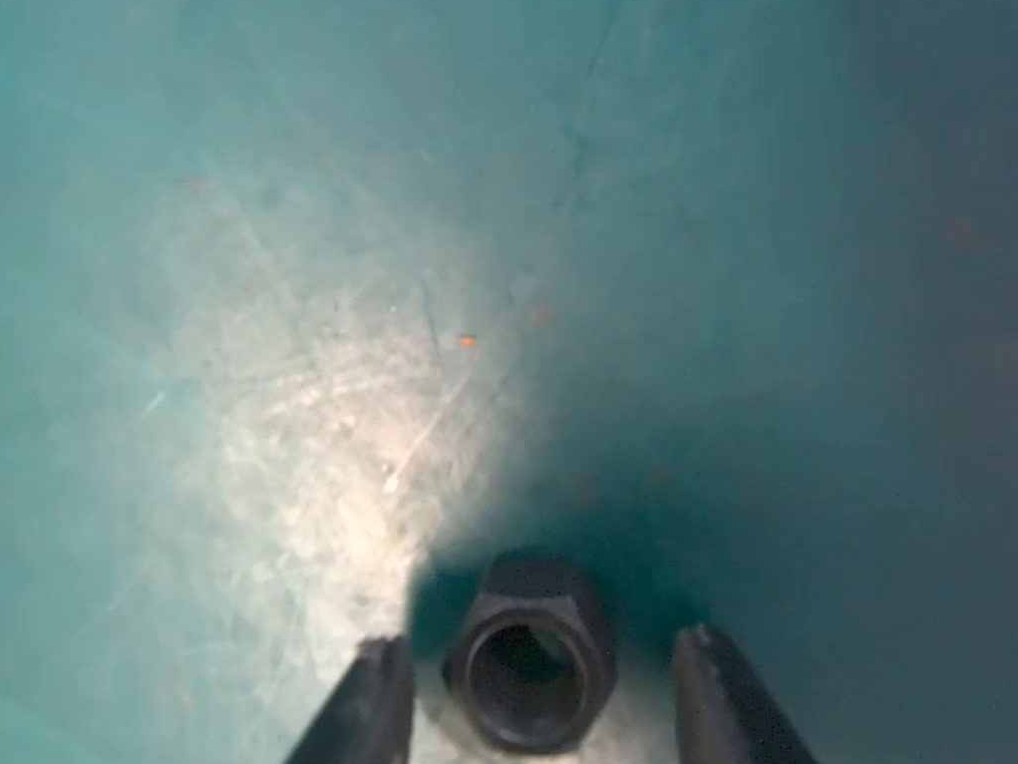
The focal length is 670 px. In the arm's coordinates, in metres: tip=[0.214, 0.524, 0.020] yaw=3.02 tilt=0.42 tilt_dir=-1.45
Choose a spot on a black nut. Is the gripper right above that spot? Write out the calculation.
Black nut: at (534, 649)
Where the gripper would land: (554, 710)
Error right in the picture ≈ -0.003 m
Error up in the picture ≈ 0.008 m
Picture right, in the arm's axes = (cos(yaw), sin(yaw)) = (cos(3.02), sin(3.02)) = (-0.993, 0.121)
Picture up, in the arm's axes = (-sin(yaw), cos(yaw)) = (-0.121, -0.993)
Move = error right × picture right + error up × picture up = -0.003 × (-0.993, 0.121) + 0.008 × (-0.121, -0.993) = (0.002, -0.008) m
New position = tip + move = (0.214, 0.524) + (0.002, -0.008) = (0.216, 0.516) m
Distance to move = √(0.002² + (-0.008)²) = 0.008 m
Lined up (within 0.02 m)? 0.008 < 0.02, so yes
